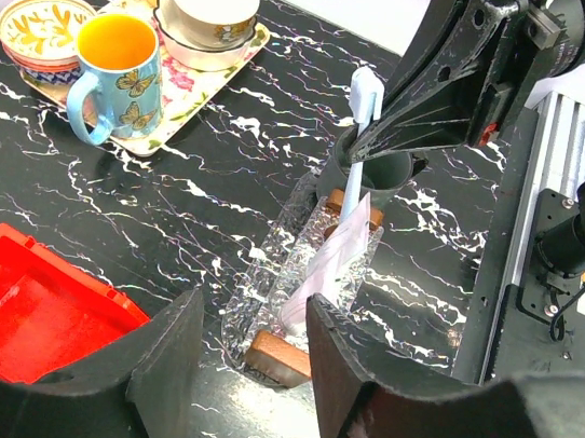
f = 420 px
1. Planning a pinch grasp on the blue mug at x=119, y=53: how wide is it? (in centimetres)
8.6 cm.
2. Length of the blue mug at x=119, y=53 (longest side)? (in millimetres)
132 mm.
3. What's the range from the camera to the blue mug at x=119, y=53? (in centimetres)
47.5 cm.
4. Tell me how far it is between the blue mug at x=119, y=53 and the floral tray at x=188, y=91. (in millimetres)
113 mm.
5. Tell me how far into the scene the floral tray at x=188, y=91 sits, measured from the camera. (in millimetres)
567 mm.
